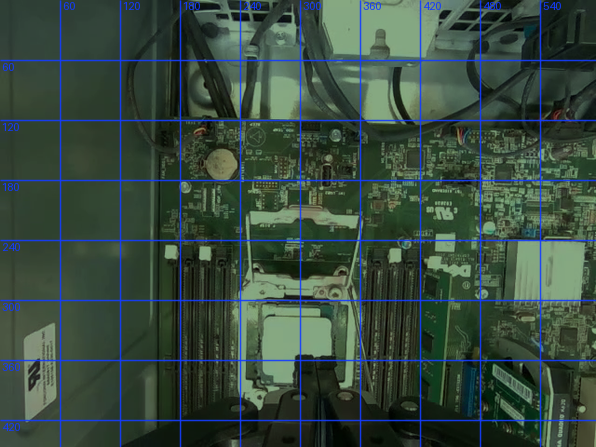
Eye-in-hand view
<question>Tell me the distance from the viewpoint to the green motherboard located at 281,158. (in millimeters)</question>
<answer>235 millimetres</answer>
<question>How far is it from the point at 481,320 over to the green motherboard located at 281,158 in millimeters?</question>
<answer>169 millimetres</answer>
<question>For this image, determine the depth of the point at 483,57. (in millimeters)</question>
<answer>247 millimetres</answer>
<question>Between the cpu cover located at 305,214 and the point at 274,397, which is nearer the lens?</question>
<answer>the point at 274,397</answer>
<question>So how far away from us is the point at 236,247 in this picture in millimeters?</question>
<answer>238 millimetres</answer>
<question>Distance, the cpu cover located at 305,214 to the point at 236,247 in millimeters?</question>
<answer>50 millimetres</answer>
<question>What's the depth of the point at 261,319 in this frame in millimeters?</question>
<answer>237 millimetres</answer>
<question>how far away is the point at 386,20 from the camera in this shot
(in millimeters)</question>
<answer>151 millimetres</answer>
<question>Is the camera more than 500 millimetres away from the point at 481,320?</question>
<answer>nope</answer>
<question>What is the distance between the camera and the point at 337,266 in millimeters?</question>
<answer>240 millimetres</answer>
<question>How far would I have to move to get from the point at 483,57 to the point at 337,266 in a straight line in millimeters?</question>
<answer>173 millimetres</answer>
